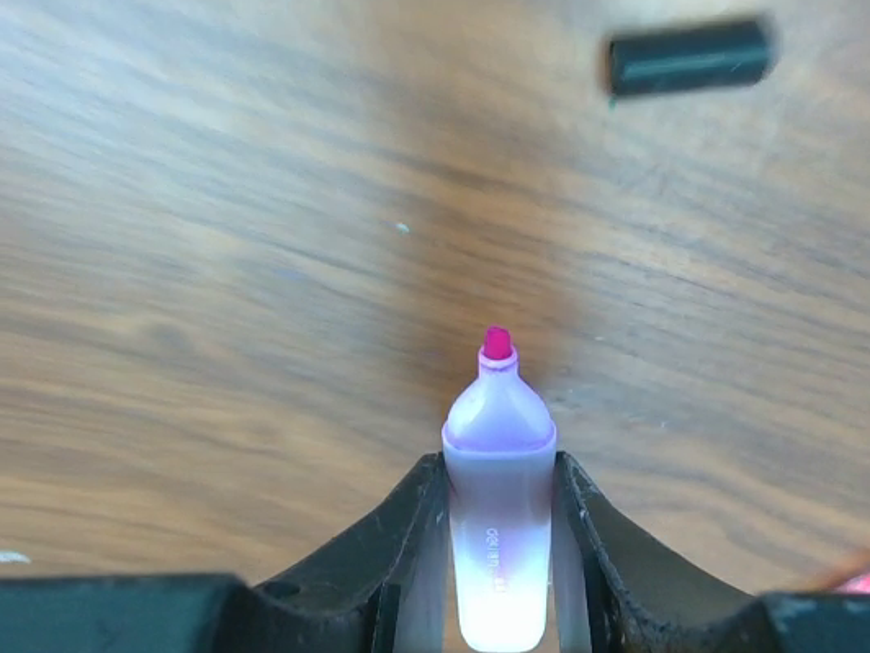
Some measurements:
Report the depth value at the pink pen at column 499, row 429. (Unit: centimetres) Round it. Return JSON.

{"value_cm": 13}

The black cap at column 728, row 53 less wide than 3 cm? Return JSON.

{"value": true}

Tell me the distance from the viewpoint to the black cap at column 728, row 53. (Unit: centimetres) Round it. Return JSON.

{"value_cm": 13}

Longest side of the black cap at column 728, row 53 — how long, in centimetres? Round it. Return JSON.

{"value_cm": 3}

